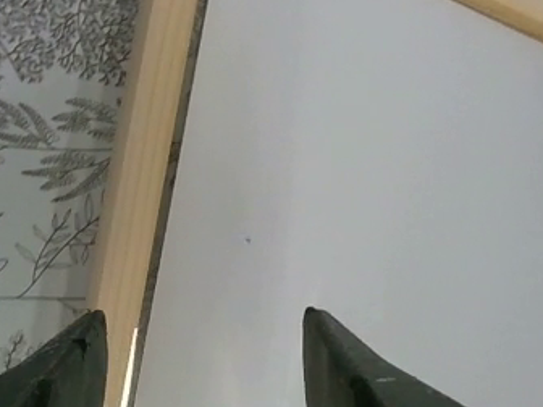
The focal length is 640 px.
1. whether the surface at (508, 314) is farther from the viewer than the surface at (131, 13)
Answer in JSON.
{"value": true}
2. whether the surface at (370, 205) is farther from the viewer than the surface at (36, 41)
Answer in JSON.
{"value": true}
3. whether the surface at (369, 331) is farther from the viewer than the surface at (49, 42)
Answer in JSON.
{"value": true}
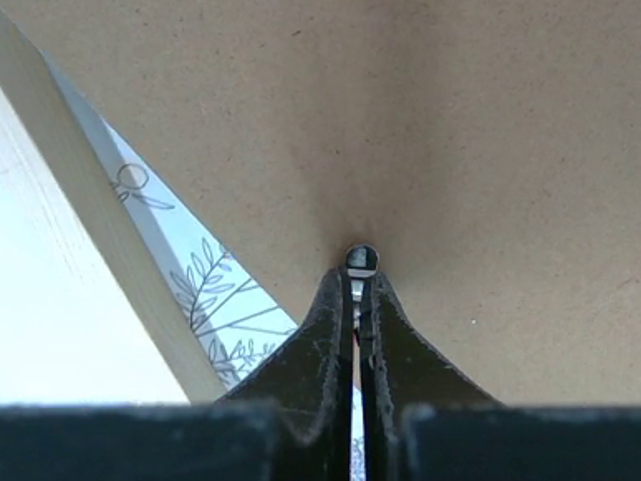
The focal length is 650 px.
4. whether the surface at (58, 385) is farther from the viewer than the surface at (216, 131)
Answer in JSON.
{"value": true}
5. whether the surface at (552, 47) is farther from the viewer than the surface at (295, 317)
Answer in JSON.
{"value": false}
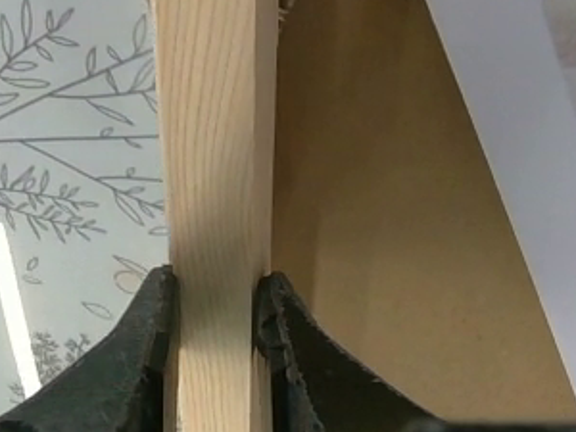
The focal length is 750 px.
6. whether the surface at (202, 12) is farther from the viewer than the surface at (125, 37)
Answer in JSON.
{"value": false}
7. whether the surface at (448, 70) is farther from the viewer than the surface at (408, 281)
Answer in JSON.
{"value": false}
